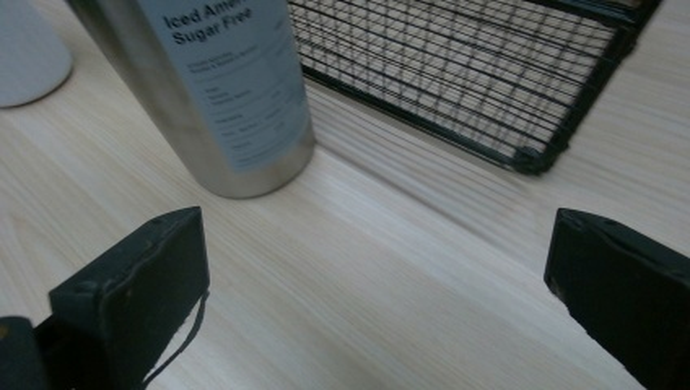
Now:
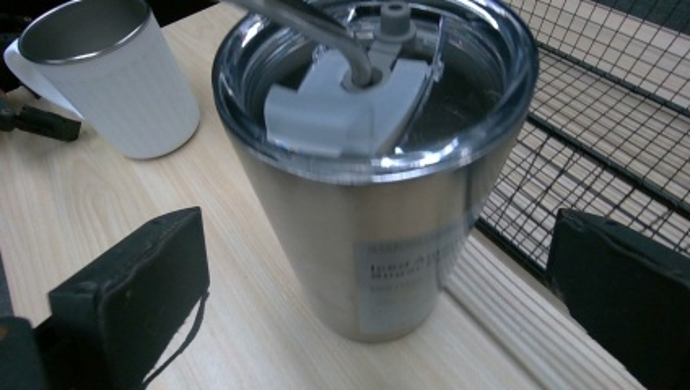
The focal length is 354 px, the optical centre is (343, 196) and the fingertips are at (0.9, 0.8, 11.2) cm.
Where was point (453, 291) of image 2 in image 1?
[325, 144]
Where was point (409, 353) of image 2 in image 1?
[292, 198]
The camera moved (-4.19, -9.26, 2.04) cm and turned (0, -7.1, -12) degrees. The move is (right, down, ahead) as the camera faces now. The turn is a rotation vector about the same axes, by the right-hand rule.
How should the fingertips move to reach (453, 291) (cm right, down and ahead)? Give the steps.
Match in image 1: (325, 144)
Lens distortion: small
Without the rotation = (325, 144) rotated by (0, 7.1, 12) degrees = (380, 146)
Shift in y = 146 − 291 = -145 px
Pixels from centre = 146 − 196 = -50 px
Depth = (focal length × move down − pixels from centre × move ahead) ÷ shift = (354 × (-9.26) − (-50) × 2.04) ÷ (-145) = (-3278.04 − (-102)) ÷ (-145) = -3176.04 ÷ (-145) = 21.9 cm
Right of the camera = (x − centre x) × depth ÷ focal length = (453 − 343) × 21.9 ÷ 354 = 6.8 cm
Down from the camera = (y − centre y) × depth ÷ focal length = (291 − 196) × 21.9 ÷ 354 = 5.9 cm
Offset = (right, down, depth) − fingertips = (6.8, 5.9, 21.9) − (0.9, 0.8, 11.2) = (5.9, 5.1, 10.7) cm
Between the fingers? no
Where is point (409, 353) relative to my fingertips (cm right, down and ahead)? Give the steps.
Match in image 1: (292, 198)
Lens distortion: small
Without the rotation = (292, 198) rotated by (0, 7.1, 12) degrees = (337, 192)
Shift in y = 192 − 353 = -161 px
Pixels from centre = 192 − 196 = -4 px
Depth = (focal length × move down − pixels from centre × move ahead) ÷ shift = (354 × (-9.26) − (-4) × 2.04) ÷ (-161) = (-3278.04 − (-8.16)) ÷ (-161) = -3269.88 ÷ (-161) = 20.3 cm
Right of the camera = (x − centre x) × depth ÷ focal length = (409 − 343) × 20.3 ÷ 354 = 3.8 cm
Down from the camera = (y − centre y) × depth ÷ focal length = (353 − 196) × 20.3 ÷ 354 = 9.0 cm
Offset = (right, down, depth) − fingertips = (3.8, 9.0, 20.3) − (0.9, 0.8, 11.2) = (2.9, 8.2, 9.1) cm
Between the fingers? no
